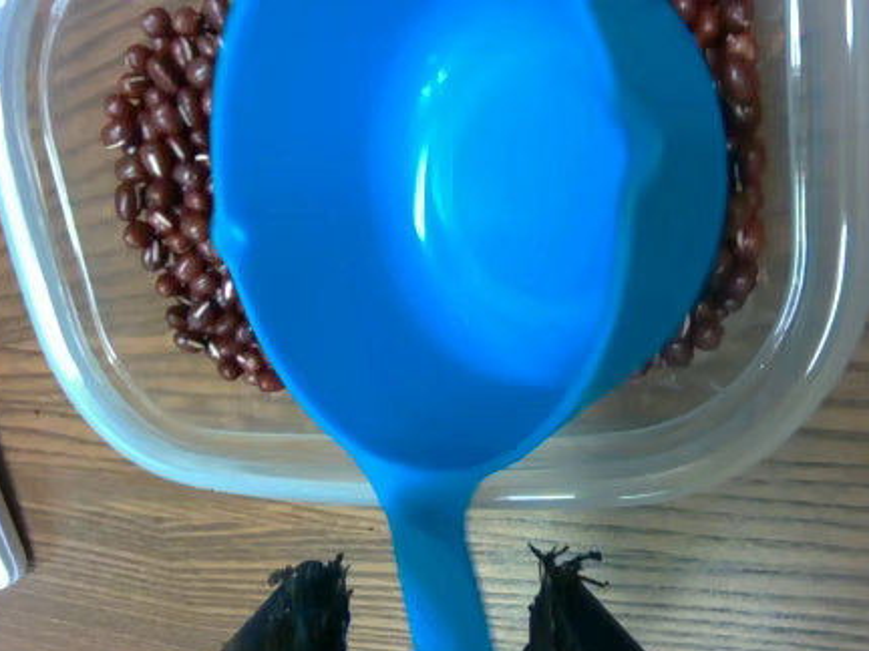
Q1. Should the jaws be shifted right to match up with the bowl at [690, 422]? Answer in JSON.
A1. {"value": true}

Q2. The gripper needs to line up with the blue scoop at [467, 143]; what side-to-side move does that take in cm? Answer in JSON. Positive means left.
A2. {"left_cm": -0.4}

Q3. fingertips to the blue scoop at [467, 143], forward component along the gripper's pointing direction only in cm? Answer in JSON.
A3. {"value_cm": 6.8}

Q4. Report the distance the bowl at [690, 422] lies ahead of the fingertips along the gripper's heading. Measure in cm. Answer in JSON.
A4. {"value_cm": 7.2}

Q5. In the wrist-mounted camera's picture, how far above or below the tool's aim does the blue scoop at [467, 143] appear in cm? Answer in JSON. Positive means up.
A5. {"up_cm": 5.6}

